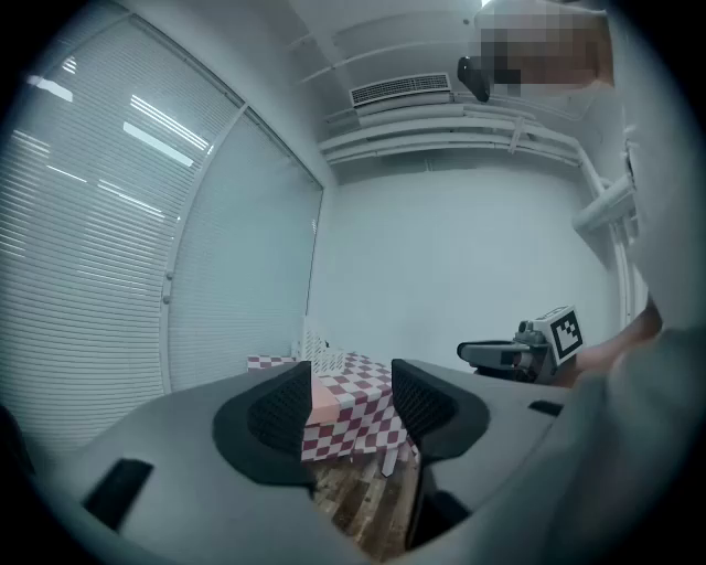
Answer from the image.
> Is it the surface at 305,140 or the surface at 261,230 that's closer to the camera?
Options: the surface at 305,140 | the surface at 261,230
the surface at 261,230
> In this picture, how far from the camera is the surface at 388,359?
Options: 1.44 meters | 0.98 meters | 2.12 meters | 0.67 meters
1.44 meters
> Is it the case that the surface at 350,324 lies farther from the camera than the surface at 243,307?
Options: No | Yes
Yes
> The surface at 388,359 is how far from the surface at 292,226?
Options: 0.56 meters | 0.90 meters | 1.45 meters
1.45 meters
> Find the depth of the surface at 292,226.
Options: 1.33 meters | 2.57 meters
1.33 meters
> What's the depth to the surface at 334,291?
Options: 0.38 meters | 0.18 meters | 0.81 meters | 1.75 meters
1.75 meters
